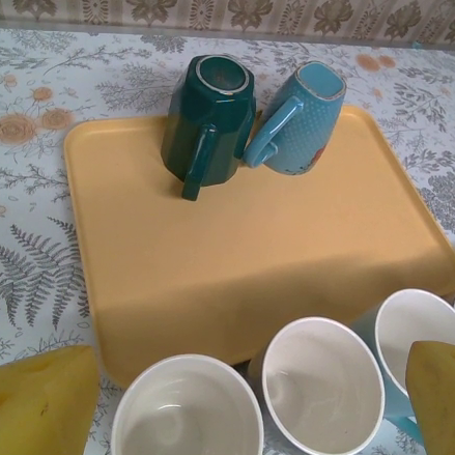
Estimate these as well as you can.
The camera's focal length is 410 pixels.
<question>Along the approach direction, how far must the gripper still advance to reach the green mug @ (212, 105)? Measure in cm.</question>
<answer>That'd be 27.2 cm.</answer>
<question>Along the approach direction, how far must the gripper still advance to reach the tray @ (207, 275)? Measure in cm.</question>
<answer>That'd be 23.8 cm.</answer>
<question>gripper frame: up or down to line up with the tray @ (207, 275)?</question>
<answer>Move the gripper down.</answer>
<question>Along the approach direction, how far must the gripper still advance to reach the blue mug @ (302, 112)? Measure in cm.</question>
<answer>That'd be 32.5 cm.</answer>
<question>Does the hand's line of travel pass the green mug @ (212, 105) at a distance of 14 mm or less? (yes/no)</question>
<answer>No</answer>
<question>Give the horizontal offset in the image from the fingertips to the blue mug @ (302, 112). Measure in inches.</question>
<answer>About 2.1 in to the right.</answer>
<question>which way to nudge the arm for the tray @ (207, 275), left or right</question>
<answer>It's left for the tray @ (207, 275).</answer>
